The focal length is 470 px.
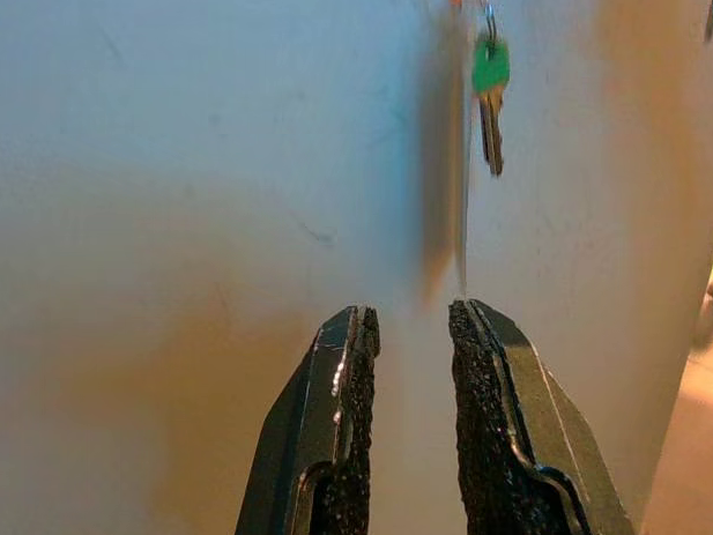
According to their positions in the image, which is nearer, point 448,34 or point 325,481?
point 325,481

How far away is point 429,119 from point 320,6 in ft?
0.173

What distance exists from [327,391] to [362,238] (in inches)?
3.34

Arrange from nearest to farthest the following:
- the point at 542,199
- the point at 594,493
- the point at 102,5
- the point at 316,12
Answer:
the point at 594,493, the point at 102,5, the point at 316,12, the point at 542,199

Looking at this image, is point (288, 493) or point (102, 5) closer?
point (288, 493)

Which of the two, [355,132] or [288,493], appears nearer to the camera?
[288,493]

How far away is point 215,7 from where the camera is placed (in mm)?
107

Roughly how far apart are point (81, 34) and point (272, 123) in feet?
0.152

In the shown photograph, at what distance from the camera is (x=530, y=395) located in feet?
0.241

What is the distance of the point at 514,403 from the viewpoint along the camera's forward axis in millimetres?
74

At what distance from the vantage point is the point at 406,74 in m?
0.149

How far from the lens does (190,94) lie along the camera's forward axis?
0.359 feet

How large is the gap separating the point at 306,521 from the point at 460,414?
4.3 cm

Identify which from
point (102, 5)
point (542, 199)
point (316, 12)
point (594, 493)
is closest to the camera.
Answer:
point (594, 493)

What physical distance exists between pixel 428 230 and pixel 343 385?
103 mm

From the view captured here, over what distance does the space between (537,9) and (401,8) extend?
7.2 centimetres

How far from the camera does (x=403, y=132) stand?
0.155m

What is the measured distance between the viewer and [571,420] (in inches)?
2.79

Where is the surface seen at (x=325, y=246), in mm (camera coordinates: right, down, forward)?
(-10, -7, 148)

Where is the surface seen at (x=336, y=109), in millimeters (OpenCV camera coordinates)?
(-6, -46, 137)

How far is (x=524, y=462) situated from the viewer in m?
0.066

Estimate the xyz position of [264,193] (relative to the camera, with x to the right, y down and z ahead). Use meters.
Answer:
(-0.025, -0.020, 0.129)

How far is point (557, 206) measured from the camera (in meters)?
0.241
